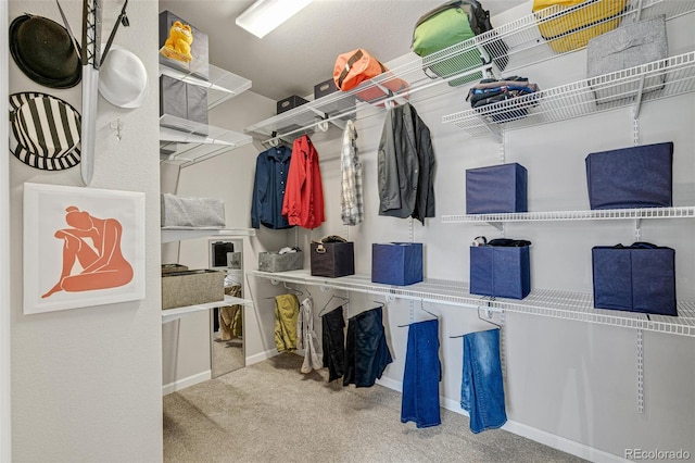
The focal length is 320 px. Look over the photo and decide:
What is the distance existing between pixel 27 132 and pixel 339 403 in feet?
7.37

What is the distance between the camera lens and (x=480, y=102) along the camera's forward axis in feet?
5.73

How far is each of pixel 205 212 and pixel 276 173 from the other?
4.67 ft

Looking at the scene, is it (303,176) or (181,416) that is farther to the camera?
(303,176)

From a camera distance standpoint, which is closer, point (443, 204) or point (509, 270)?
point (509, 270)

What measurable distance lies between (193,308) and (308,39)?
78.4 inches

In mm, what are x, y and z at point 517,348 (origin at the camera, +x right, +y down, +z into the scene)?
(1073, 737, 2016)

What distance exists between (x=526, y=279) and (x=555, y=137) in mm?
858

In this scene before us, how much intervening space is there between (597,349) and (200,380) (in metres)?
2.85

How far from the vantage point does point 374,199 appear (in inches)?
108

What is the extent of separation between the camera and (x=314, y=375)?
2.77 metres

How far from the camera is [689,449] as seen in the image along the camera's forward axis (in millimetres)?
1520

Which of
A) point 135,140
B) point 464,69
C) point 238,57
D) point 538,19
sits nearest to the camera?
point 135,140

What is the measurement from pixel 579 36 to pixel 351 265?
6.70 ft

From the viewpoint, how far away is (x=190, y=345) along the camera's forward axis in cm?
268

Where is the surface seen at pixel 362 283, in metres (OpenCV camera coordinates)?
(0.11, 0.37, 2.30)

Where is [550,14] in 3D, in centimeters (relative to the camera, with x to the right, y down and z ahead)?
(98, -105, 154)

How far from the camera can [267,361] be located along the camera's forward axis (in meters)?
3.13

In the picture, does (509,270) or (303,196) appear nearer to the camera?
(509,270)

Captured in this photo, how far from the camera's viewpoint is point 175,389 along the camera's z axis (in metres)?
2.55

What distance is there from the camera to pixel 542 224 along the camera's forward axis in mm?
1915

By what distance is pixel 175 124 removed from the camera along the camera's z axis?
1756mm

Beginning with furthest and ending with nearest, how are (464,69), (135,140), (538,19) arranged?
1. (464,69)
2. (538,19)
3. (135,140)
